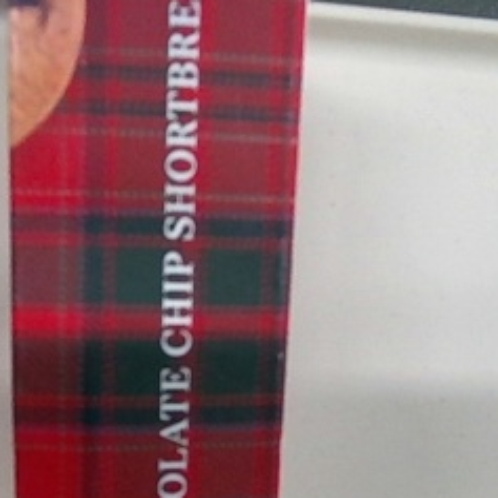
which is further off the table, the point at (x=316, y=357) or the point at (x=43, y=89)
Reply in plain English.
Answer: It's the point at (x=43, y=89).
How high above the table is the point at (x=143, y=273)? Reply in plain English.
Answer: Its height is 0.082 meters.
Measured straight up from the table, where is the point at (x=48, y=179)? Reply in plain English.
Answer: Its height is 0.083 meters.
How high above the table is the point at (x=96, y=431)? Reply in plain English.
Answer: Its height is 0.083 meters.
